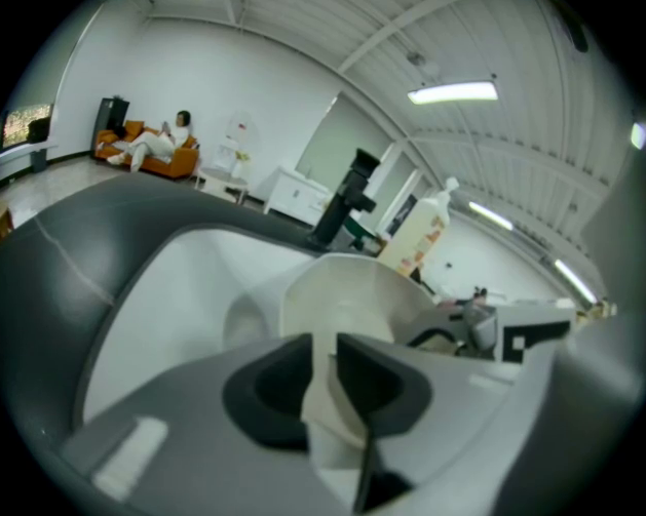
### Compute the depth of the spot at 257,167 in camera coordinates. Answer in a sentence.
The spot at 257,167 sits 2199 mm from the camera.

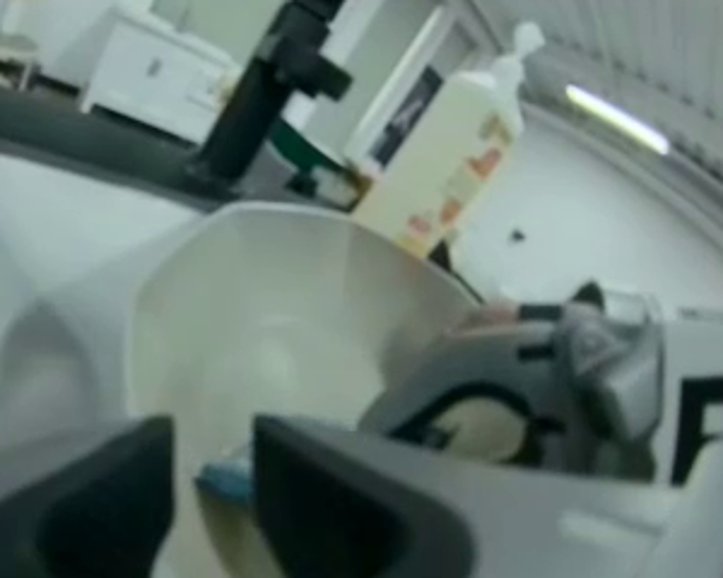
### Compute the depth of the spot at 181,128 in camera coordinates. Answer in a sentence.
The spot at 181,128 sits 2137 mm from the camera.

